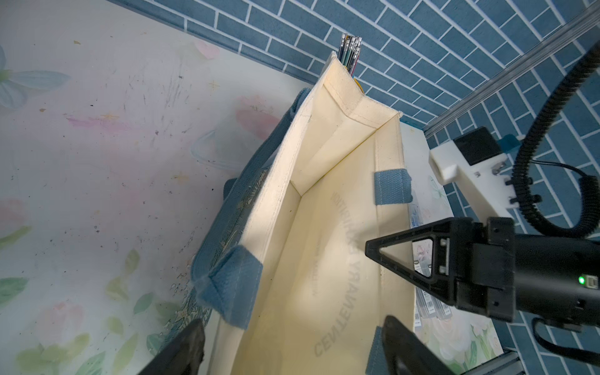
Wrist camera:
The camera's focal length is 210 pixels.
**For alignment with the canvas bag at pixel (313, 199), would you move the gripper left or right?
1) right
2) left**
1

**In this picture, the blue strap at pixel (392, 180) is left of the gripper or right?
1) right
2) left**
1

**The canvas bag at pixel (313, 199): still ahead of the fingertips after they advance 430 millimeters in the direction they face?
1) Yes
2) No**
2

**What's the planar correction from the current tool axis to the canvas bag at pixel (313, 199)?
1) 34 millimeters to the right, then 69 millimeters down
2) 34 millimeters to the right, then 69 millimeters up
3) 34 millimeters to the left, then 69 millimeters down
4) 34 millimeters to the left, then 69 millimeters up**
1

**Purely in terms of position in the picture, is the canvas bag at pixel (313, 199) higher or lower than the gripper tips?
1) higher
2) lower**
1

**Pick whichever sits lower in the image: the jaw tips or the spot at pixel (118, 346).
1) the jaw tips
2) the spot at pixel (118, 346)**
2

